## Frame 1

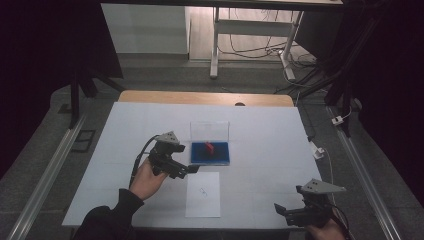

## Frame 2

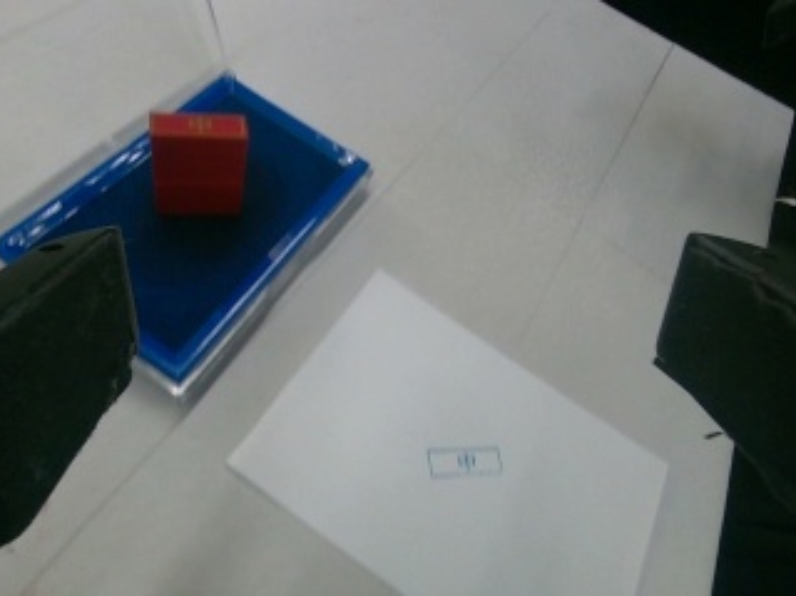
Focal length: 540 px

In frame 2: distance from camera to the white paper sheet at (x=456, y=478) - 20 cm
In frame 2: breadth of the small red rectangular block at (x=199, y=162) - 3 cm
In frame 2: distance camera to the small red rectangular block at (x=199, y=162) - 19 cm
